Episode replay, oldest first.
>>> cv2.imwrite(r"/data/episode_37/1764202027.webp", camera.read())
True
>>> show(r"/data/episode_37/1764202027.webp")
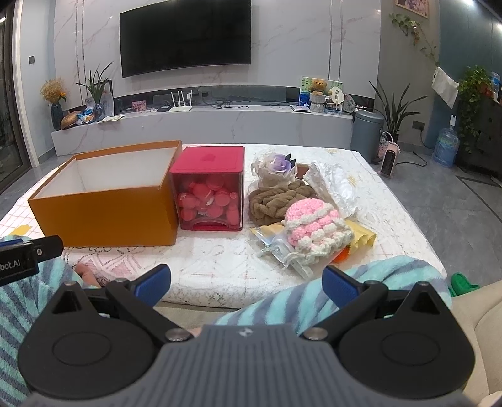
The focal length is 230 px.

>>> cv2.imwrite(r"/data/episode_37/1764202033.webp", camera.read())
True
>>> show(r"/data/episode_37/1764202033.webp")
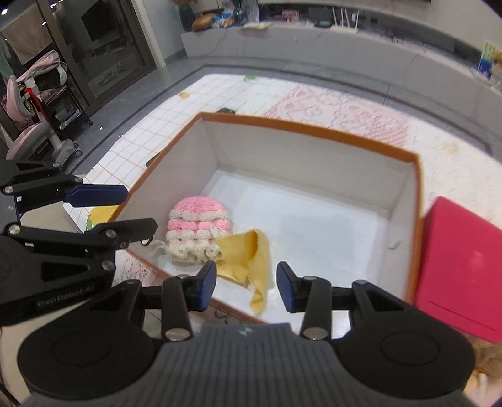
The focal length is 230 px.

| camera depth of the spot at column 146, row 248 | 0.9 feet. |
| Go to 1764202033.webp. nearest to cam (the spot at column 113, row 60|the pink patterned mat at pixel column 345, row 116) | The pink patterned mat at pixel column 345, row 116. |
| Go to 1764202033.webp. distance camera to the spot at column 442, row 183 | 1.0 feet. |
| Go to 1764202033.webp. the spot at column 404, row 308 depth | 0.2 feet. |
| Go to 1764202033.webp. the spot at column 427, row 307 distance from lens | 0.4 feet. |
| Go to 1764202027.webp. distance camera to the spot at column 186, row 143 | 6.3 feet. |
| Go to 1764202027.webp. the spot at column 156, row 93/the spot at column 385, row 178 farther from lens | The spot at column 156, row 93. |
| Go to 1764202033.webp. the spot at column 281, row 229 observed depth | 1.0 feet. |
